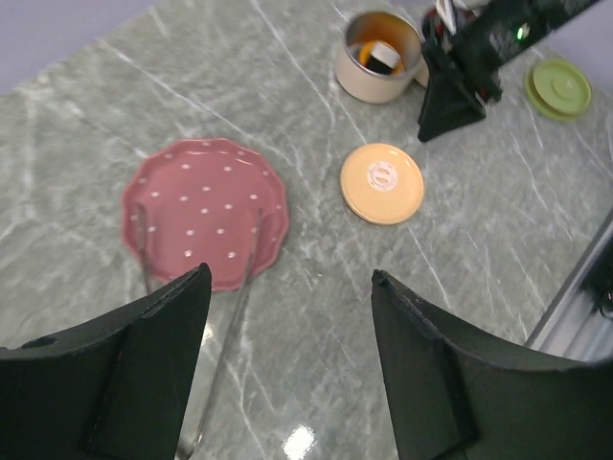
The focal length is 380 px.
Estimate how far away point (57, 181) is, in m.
0.451
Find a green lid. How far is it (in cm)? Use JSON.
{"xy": [560, 83], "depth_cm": 61.0}
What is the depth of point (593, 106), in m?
0.626
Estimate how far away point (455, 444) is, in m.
0.071
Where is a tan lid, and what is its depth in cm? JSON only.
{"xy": [381, 181], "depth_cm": 50.6}
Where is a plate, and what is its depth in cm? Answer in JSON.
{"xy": [201, 191], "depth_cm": 46.5}
